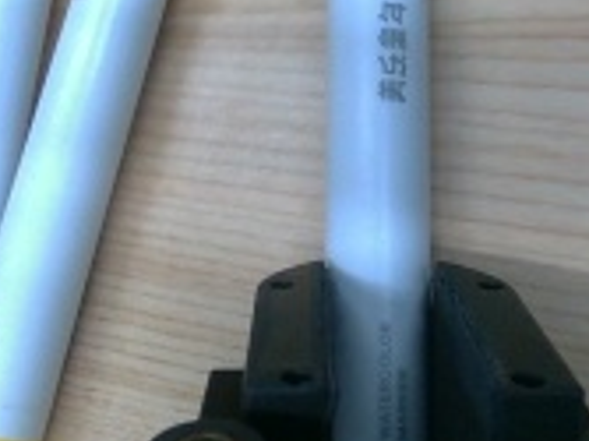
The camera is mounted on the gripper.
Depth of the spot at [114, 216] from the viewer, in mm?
132 millimeters.
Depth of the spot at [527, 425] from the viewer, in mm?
70 millimeters.
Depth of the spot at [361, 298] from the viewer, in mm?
92 millimeters.
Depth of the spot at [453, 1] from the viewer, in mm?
128 millimeters.
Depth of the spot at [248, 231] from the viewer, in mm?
125 millimeters.
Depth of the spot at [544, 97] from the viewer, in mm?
120 millimeters.
